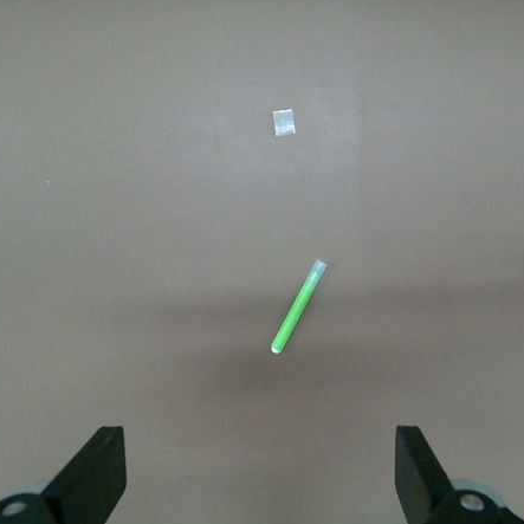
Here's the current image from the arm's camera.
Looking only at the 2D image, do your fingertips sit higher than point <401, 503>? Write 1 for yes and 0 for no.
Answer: 1
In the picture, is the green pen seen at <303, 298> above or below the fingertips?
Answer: Above
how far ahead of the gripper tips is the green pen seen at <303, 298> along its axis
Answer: About 41.4 centimetres
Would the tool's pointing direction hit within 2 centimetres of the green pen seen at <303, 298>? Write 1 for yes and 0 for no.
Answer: 0
